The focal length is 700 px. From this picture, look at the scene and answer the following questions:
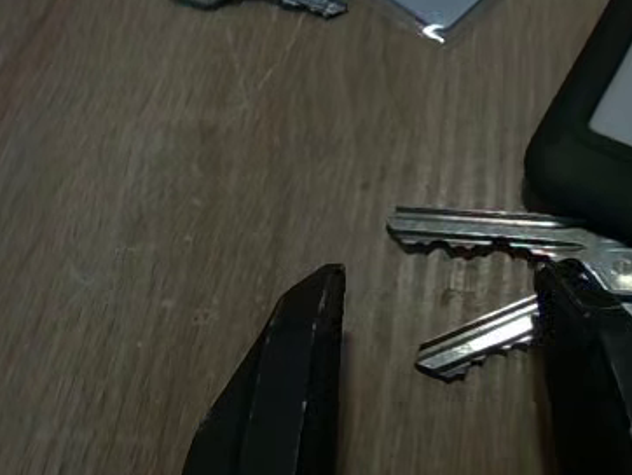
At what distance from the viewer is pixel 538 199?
136 millimetres

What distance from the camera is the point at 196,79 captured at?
165 millimetres

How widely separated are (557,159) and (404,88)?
39 mm

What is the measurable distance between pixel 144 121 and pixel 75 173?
0.061 ft

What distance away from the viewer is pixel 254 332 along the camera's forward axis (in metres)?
0.135

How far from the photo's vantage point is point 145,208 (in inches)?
6.00

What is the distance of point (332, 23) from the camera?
0.543 feet

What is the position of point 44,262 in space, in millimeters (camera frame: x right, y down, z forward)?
(-55, 5, 151)

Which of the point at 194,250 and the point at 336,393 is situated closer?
the point at 336,393

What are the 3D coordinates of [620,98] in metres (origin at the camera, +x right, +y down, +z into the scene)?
(0.062, -0.028, 0.136)

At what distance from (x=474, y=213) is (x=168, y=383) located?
66mm

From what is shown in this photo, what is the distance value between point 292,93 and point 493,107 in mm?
45

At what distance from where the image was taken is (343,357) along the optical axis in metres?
0.130

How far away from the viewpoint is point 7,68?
17.8 cm

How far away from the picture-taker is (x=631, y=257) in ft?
0.411

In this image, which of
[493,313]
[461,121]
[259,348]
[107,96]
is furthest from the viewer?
[107,96]

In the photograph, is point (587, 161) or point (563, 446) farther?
point (587, 161)

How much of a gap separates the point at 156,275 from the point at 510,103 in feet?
0.267

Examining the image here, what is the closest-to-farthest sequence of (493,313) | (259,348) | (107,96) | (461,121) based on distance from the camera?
(259,348)
(493,313)
(461,121)
(107,96)

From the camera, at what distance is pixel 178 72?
0.167 metres

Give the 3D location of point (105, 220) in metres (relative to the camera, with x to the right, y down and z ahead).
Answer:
(-0.044, -0.003, 0.153)

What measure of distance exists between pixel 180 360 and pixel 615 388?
8.3 cm
